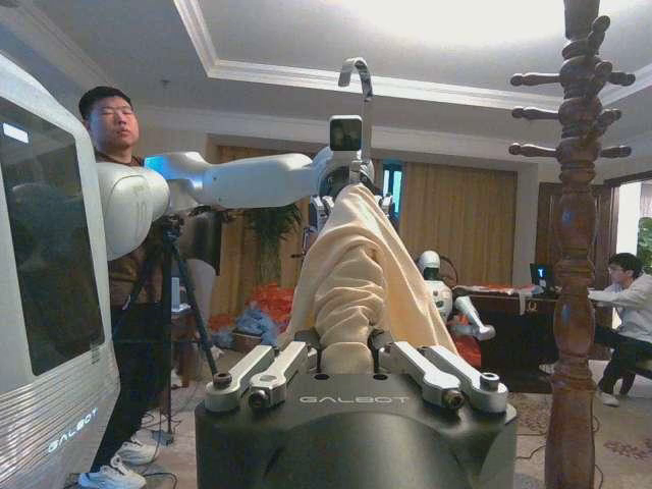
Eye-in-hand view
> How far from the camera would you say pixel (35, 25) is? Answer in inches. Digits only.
110.1
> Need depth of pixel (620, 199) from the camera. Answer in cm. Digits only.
468.0
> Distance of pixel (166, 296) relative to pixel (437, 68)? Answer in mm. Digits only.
2800
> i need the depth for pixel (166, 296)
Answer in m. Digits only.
1.773
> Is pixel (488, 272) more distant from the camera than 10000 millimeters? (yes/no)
no
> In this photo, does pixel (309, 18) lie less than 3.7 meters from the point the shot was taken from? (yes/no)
yes
